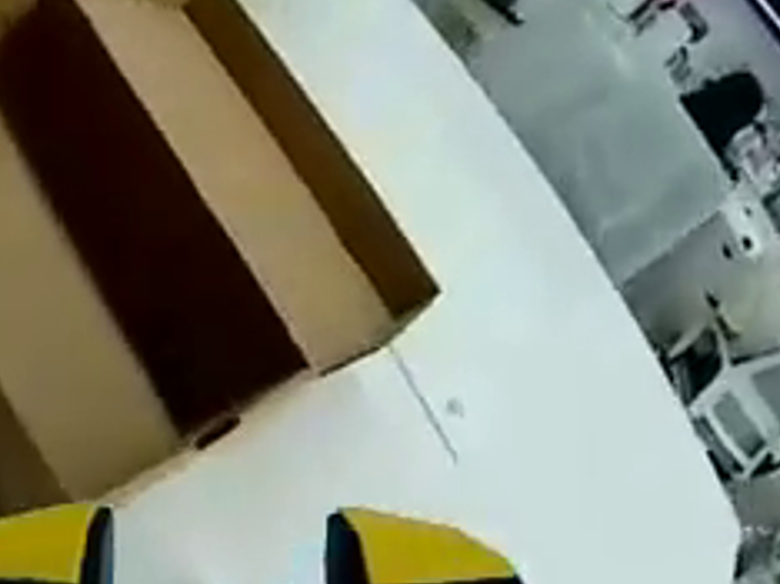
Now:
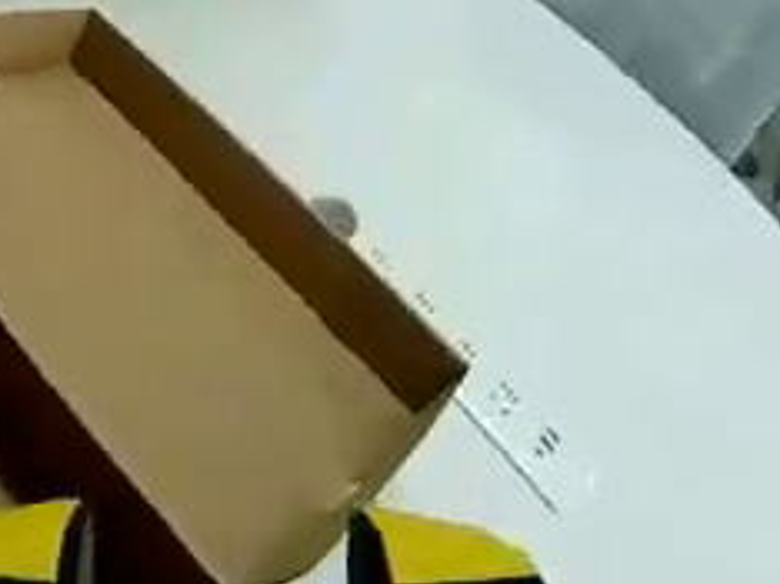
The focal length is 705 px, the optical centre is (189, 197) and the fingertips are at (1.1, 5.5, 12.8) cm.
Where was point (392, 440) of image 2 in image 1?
[383, 326]
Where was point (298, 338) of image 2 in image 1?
[325, 237]
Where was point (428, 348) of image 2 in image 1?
[413, 269]
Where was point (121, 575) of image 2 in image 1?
[187, 380]
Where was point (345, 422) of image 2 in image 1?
[354, 301]
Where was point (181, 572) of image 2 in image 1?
[265, 351]
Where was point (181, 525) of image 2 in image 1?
[278, 311]
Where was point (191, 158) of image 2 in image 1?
[268, 100]
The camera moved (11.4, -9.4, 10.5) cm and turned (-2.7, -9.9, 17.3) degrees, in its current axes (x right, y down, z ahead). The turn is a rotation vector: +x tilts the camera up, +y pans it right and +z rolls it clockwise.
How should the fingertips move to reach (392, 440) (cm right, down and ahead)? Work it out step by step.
Match in image 1: (383, 326)
Lens distortion: significant, but it mostly cancels in the depth
With the camera's turn undone = (383, 326) rotated by (2.7, 9.9, -17.3) degrees = (546, 214)
Shift in y = 214 - 440 = -226 px
Pixels from centre = 214 - 197 = 17 px
Depth = (focal length * move down - pixels from centre * move ahead) / shift = (705 * (-9.4) - 17 * 10.5) / (-226) = (-6627 - 178.5) / (-226) = -6805.5 / (-226) = 30.1 cm
Right of the camera ~ 9.3 cm
Down from the camera ~ 11.1 cm
From the fingertips = (right, down, depth) - fingertips = (9.3, 11.1, 30.1) - (1.1, 5.5, 12.8) = (8.2, 5.6, 17.3) cm
Would closing now pinch that exact spot? no
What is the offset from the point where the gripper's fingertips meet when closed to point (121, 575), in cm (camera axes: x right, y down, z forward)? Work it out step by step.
Match in image 1: (187, 380)
Lens distortion: too large to triangulate
Depth by eye ~ 26.8 cm
Right of the camera ~ -2.9 cm
Down from the camera ~ 16.1 cm
From the fingertips = (right, down, depth) - fingertips = (-2.9, 16.1, 26.8) - (1.1, 5.5, 12.8) = (-4.0, 10.6, 14.0) cm
Would closing now pinch that exact spot? no
